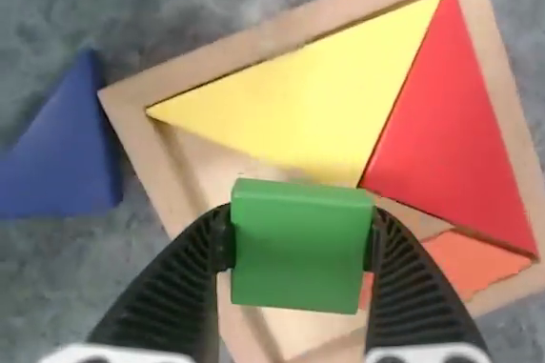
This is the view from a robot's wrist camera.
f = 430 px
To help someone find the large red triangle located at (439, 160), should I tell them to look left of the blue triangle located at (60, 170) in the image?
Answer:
No.
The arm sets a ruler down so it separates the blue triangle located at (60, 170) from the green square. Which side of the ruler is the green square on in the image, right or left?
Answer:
Right.
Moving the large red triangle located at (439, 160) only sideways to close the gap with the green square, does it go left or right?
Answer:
Left.
